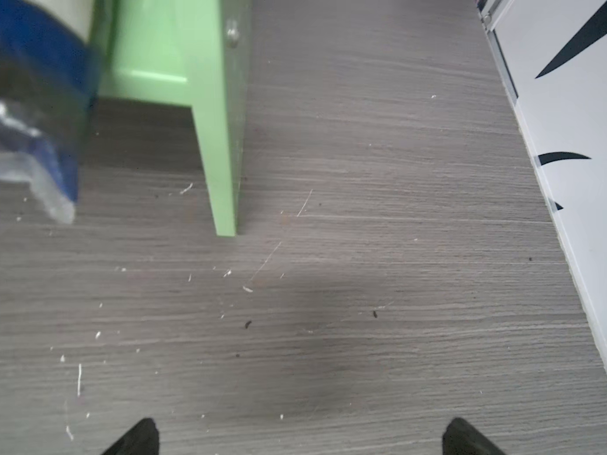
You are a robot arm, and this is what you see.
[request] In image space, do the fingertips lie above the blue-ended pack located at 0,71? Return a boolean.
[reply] False
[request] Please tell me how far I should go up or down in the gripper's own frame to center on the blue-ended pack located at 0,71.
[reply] Up: 9.4 centimetres
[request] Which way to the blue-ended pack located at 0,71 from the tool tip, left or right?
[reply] Left
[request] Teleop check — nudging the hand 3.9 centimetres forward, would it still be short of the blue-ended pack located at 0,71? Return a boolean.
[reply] False
